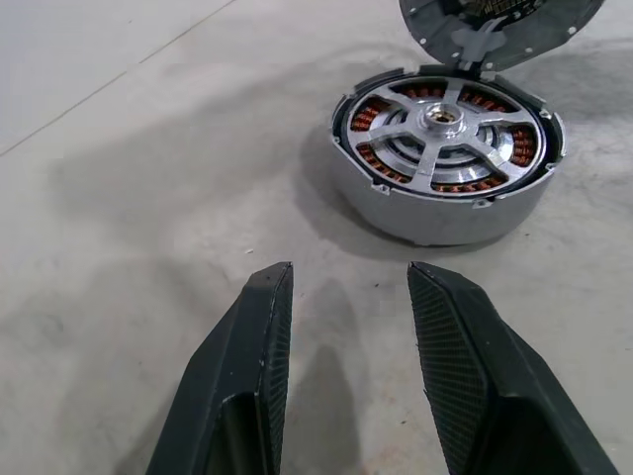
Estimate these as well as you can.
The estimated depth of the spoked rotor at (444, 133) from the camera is 14.9 centimetres.
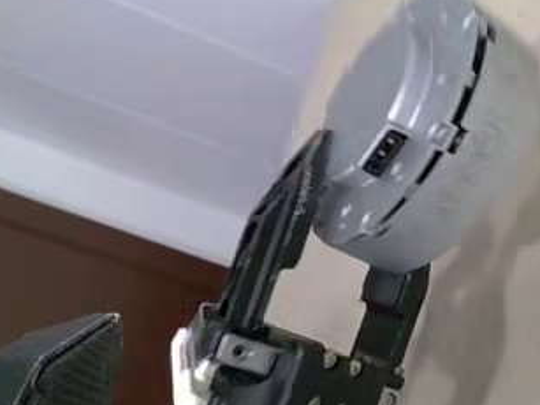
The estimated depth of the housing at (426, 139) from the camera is 18.3 centimetres.
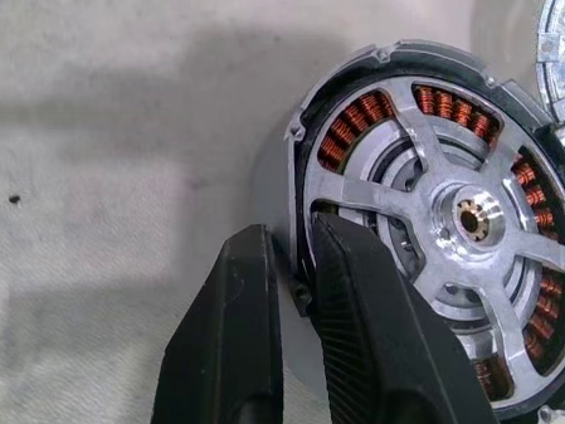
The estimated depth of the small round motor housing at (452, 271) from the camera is 11.3 centimetres.
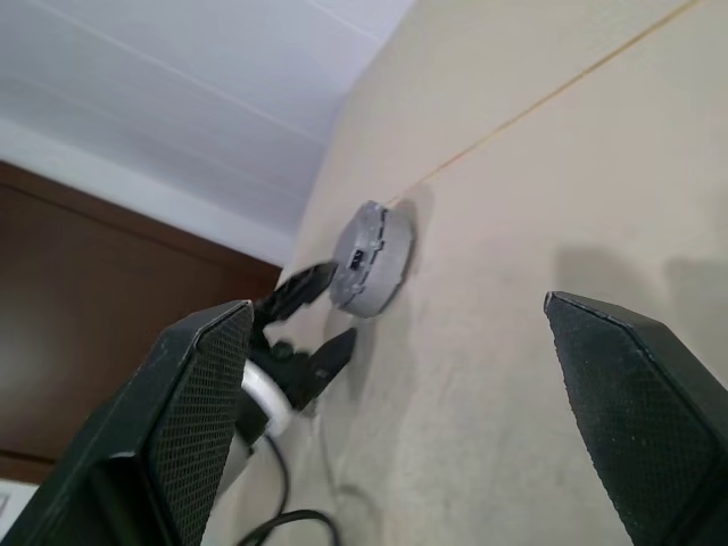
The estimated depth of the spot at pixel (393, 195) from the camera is 39.2 centimetres.
